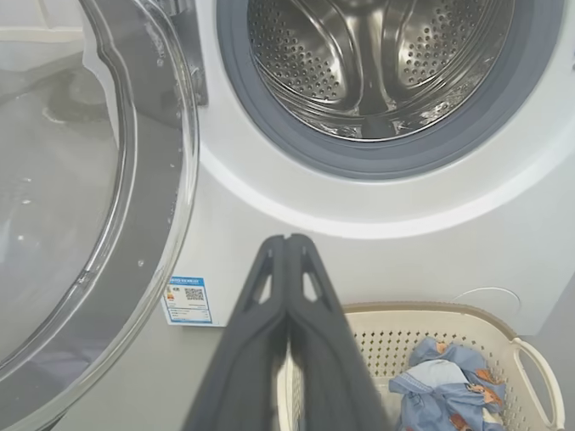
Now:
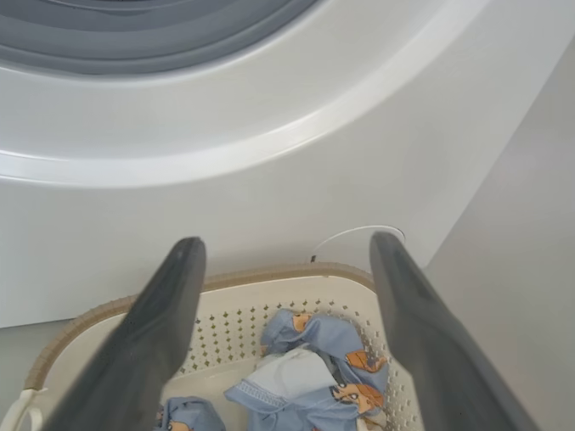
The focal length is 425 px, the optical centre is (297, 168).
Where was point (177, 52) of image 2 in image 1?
[394, 167]
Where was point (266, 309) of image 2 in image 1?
[417, 334]
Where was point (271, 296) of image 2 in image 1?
[421, 325]
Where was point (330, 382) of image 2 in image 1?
[464, 380]
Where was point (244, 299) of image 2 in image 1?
[400, 323]
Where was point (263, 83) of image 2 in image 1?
[435, 185]
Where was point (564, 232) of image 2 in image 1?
out of view
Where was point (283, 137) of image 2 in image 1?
[441, 217]
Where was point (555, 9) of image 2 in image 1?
out of view
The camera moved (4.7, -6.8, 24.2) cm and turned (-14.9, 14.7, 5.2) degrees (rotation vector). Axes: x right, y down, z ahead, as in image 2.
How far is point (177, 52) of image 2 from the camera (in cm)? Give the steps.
Match in image 1: (394, 167)
Lens distortion: small
Corrected for the turn = (394, 167) rotated by (14.9, -14.7, -5.2) degrees = (279, 51)
Disparity in x = 279 - 177 = 102 px
Pixels from centre = 279 - 297 = -18 px
Depth = (focal length * move right - pixels from centre * move ahead) / disparity = (425 * 4.7 - (-18) * 24.2) / 102 = (1997.5 - (-435.6)) / 102 = 2433.1 / 102 = 23.9 cm
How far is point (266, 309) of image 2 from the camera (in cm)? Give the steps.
Match in image 1: (417, 334)
Lens distortion: small
Corrected for the turn = (417, 334) rotated by (14.9, -14.7, -5.2) degrees = (309, 206)
Disparity in y = 206 - 309 = -103 px
Pixels from centre = 206 - 168 = 38 px
Depth = (focal length * move down - pixels from centre * move ahead) / disparity = (425 * (-6.8) - 38 * 24.2) / (-103) = (-2890 - 919.6) / (-103) = -3809.6 / (-103) = 37.0 cm
